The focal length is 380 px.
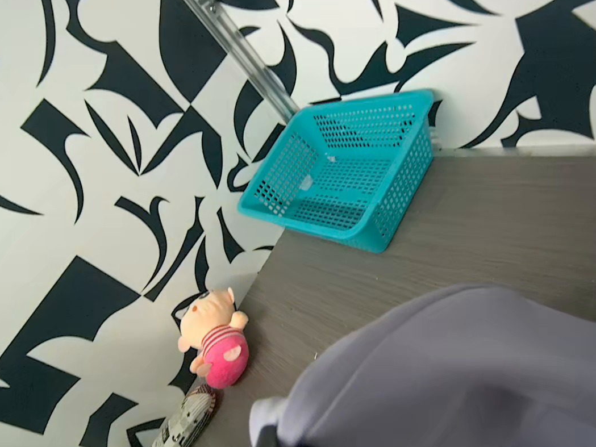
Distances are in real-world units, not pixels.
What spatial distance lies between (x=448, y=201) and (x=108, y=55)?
0.602 m

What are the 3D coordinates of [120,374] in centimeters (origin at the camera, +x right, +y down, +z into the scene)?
(-33.6, 26.7, 72.0)

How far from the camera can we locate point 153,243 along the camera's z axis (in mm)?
731

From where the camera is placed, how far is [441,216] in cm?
57.8

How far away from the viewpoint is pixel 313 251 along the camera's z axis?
28.44 inches

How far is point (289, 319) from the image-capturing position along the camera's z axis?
663 mm

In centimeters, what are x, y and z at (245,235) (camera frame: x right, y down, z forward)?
(-11.9, 2.7, 84.9)

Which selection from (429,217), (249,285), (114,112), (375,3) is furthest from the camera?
(249,285)

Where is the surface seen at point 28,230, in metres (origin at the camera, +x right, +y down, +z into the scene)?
(-0.428, 0.011, 0.606)

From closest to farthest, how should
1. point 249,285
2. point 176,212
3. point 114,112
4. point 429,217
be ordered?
point 429,217 < point 114,112 < point 176,212 < point 249,285

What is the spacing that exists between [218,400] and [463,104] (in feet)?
1.995

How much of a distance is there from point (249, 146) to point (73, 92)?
0.336 metres

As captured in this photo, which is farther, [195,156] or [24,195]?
[195,156]

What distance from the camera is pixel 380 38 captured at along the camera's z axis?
58.1cm

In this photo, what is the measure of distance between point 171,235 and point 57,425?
0.360 meters

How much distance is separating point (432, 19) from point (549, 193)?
26.3 cm

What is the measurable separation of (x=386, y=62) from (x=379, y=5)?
0.303 ft

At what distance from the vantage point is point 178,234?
758 mm

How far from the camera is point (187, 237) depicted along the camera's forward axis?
2.522 ft

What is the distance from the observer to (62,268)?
0.642 meters

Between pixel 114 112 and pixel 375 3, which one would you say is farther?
pixel 114 112

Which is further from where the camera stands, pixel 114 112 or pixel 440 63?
pixel 114 112

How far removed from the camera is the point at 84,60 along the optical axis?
626 millimetres
